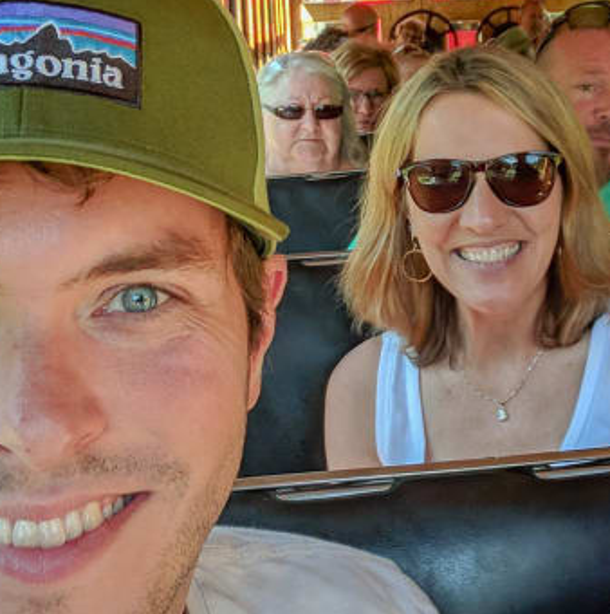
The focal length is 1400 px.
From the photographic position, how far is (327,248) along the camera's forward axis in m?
5.05

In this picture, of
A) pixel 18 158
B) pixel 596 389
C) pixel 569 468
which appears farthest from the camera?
pixel 596 389

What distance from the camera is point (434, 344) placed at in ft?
9.74

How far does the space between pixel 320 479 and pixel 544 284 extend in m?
1.25

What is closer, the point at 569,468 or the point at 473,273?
the point at 569,468

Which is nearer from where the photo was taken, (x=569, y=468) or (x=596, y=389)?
(x=569, y=468)

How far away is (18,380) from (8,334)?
1.8 inches

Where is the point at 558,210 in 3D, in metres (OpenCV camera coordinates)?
(0.52, -0.20, 2.89)

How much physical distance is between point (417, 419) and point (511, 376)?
213 mm

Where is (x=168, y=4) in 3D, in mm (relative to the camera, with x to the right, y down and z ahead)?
(-119, -265, 1282)

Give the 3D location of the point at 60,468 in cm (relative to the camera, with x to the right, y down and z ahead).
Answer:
(-20, 13, 113)

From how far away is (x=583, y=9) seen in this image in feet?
15.8

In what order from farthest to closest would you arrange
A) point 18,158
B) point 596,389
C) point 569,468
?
point 596,389 → point 569,468 → point 18,158

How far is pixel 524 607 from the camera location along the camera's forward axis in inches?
65.4

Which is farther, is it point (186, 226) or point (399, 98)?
point (399, 98)

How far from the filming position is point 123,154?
46.0 inches

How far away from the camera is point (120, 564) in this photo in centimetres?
115

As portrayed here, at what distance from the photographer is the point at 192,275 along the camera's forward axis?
1249 millimetres

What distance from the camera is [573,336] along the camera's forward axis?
112 inches

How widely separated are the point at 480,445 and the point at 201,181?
5.36 feet

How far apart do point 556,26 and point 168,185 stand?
4.03 metres

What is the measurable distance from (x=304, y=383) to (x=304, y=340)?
103 mm

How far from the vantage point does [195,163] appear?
124cm
